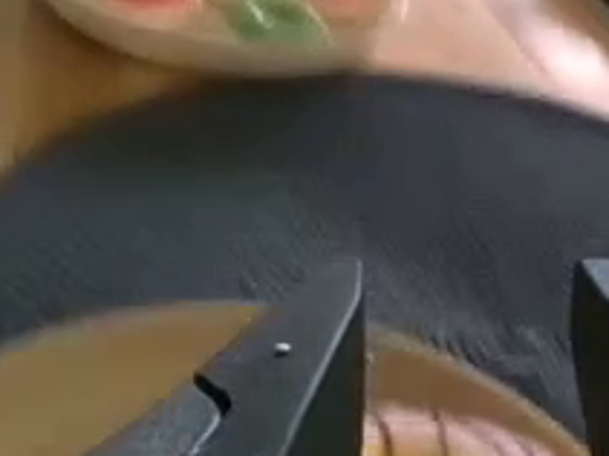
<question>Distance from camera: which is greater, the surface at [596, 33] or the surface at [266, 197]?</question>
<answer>the surface at [596, 33]</answer>
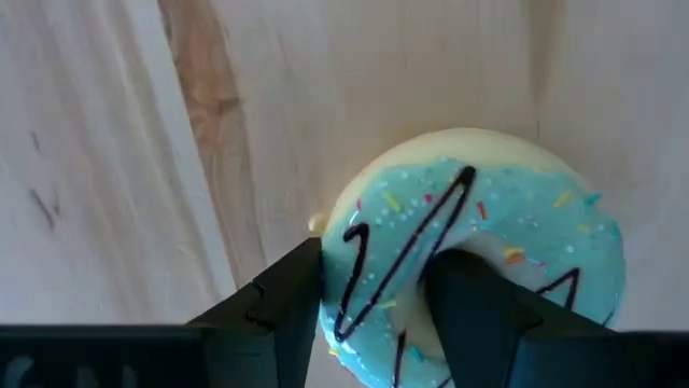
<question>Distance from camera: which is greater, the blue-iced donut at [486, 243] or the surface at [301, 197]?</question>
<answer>the surface at [301, 197]</answer>
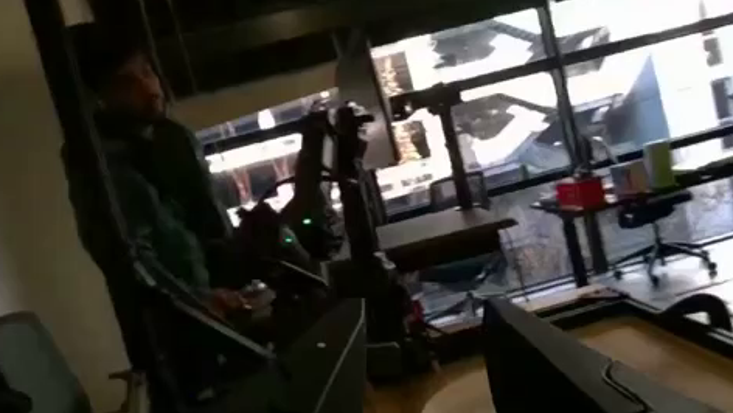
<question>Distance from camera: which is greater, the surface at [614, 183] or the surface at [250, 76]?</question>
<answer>the surface at [250, 76]</answer>
